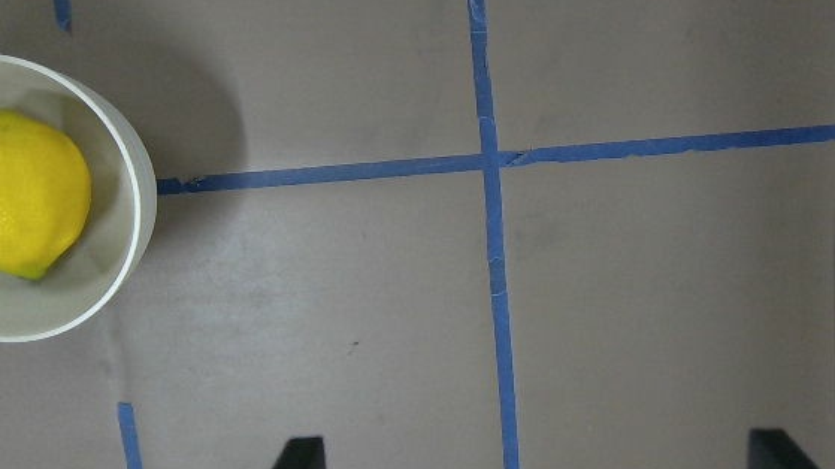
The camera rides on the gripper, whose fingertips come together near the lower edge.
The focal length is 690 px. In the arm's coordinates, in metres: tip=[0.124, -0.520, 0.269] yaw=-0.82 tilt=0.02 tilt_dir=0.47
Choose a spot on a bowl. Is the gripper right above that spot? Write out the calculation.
Bowl: at (48, 306)
Going straight down, the gripper lands at: (499, 251)
Offset right in the image: about -0.257 m
Offset up in the image: about -0.019 m
Image right, in the arm's axes = (cos(yaw), sin(yaw)) = (cos(-0.82), sin(-0.82)) = (0.682, -0.731)
Image up, in the arm's axes = (-sin(yaw), cos(yaw)) = (0.731, 0.682)
Move = offset right * image right + offset up * image up = -0.257 * (0.682, -0.731) + (-0.019) * (0.731, 0.682) = (-0.189, 0.175) m
New position = tip + move = (0.124, -0.520) + (-0.189, 0.175) = (-0.065, -0.345) m
Length of the move = sqrt((-0.189)^2 + 0.175^2) = 0.258 m
Lined up (within 0.02 m)? 0.258 >= 0.02, so no
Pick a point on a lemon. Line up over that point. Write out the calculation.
Lemon: at (45, 172)
Going straight down, the gripper lands at: (499, 251)
Offset right in the image: about -0.245 m
Offset up in the image: about 0.057 m
Image right, in the arm's axes = (cos(yaw), sin(yaw)) = (cos(-0.82), sin(-0.82)) = (0.682, -0.731)
Image up, in the arm's axes = (-sin(yaw), cos(yaw)) = (0.731, 0.682)
Move = offset right * image right + offset up * image up = -0.245 * (0.682, -0.731) + 0.057 * (0.731, 0.682) = (-0.125, 0.218) m
New position = tip + move = (0.124, -0.520) + (-0.125, 0.218) = (-0.001, -0.302) m
Length of the move = sqrt((-0.125)^2 + 0.218^2) = 0.251 m
Lined up to begin with (within 0.02 m)? 0.251 >= 0.02, so no
